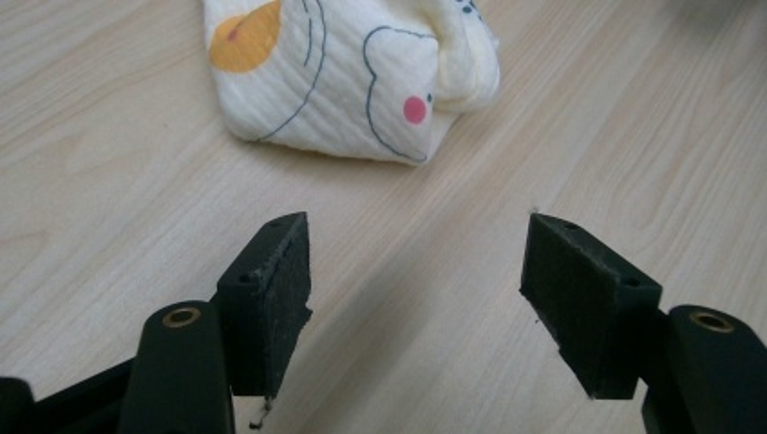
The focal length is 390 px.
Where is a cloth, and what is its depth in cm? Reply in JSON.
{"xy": [350, 76], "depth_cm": 12.6}
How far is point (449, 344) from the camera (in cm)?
13.9
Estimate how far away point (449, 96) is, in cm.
14.2
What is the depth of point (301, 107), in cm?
13.2
